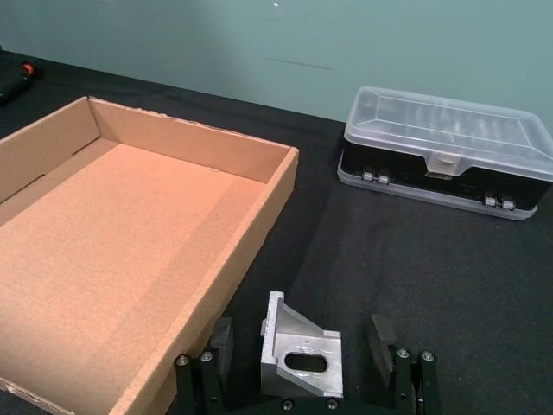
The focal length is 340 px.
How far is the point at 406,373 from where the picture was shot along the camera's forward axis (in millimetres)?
125

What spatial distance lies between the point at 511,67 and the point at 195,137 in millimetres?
488

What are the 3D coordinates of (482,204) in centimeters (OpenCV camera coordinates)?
(16.0, -0.3, 26.1)

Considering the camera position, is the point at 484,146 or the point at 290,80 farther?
the point at 290,80

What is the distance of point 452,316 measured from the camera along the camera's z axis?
201mm

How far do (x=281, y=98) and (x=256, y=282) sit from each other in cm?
52.7

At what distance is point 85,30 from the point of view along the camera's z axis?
739 mm

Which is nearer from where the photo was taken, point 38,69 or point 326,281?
point 326,281

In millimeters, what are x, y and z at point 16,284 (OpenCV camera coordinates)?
(-155, 45, 202)

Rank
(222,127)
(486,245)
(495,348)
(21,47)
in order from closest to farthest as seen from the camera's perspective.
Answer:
(495,348) < (486,245) < (222,127) < (21,47)

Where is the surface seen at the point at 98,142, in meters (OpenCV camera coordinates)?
(-0.166, -0.062, 0.317)

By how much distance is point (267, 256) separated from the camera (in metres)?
0.229

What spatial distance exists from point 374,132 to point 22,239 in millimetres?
259

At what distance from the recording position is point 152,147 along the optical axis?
30.6cm

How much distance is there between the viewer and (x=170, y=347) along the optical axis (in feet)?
0.459

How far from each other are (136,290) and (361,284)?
13.9 centimetres

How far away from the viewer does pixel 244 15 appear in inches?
23.36

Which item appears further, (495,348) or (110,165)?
(110,165)

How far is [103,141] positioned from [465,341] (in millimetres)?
329

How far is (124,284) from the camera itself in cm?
20.6

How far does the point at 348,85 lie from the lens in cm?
60.3

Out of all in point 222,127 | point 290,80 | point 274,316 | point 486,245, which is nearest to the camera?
point 274,316

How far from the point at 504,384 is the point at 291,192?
180 millimetres
